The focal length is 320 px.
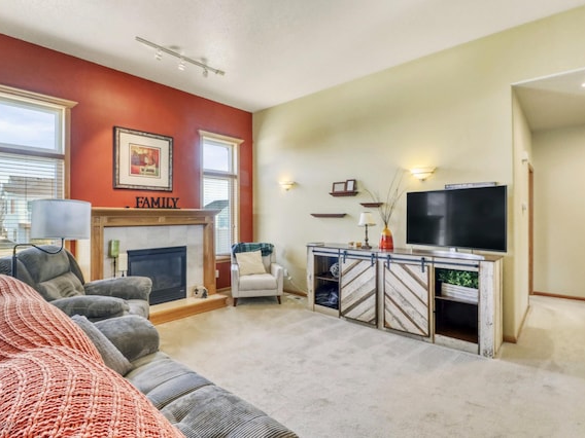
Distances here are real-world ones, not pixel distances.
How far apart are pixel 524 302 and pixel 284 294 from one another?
10.8ft

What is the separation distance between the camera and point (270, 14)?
9.81 ft

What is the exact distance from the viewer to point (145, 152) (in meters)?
4.43

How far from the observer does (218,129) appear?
5351mm

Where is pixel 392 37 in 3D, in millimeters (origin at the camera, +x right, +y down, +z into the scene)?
(1070, -1940, 3406)

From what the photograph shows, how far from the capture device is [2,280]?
4.09 ft

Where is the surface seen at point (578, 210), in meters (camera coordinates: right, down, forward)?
(4.26, -0.13, 4.80)

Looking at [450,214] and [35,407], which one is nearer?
[35,407]

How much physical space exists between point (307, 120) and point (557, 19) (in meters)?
3.10

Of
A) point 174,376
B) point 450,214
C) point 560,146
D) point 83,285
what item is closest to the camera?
point 174,376

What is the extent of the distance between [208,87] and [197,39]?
1.35m

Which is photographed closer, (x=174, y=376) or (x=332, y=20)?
(x=174, y=376)

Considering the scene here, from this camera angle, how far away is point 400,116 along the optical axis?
4.10m

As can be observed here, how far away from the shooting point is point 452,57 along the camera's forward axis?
364cm

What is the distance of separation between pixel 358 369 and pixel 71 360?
8.22ft

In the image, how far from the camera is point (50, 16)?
299 centimetres

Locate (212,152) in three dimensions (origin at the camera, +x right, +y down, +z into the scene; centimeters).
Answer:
(-136, -113, 537)

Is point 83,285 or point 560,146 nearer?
point 83,285

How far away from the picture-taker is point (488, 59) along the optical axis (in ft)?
11.2

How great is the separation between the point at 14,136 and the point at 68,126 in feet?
1.70

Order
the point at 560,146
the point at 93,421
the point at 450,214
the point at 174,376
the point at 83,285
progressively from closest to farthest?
the point at 93,421 → the point at 174,376 → the point at 83,285 → the point at 450,214 → the point at 560,146

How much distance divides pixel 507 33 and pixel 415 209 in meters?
1.99

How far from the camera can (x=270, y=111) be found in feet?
18.6
